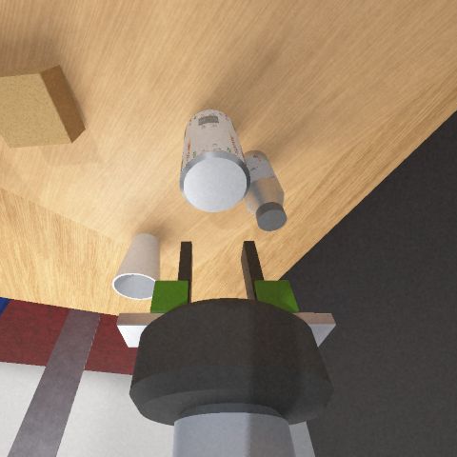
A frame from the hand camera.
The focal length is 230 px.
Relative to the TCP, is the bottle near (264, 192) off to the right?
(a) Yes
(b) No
a
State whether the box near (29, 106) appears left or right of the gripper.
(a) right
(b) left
b
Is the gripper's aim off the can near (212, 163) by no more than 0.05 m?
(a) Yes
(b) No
a
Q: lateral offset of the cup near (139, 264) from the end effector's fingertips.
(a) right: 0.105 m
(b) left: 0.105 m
b
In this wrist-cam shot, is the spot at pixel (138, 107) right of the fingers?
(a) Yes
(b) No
b
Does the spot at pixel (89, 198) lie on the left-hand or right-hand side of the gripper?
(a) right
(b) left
b
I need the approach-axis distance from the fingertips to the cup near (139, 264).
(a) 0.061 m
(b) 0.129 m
b
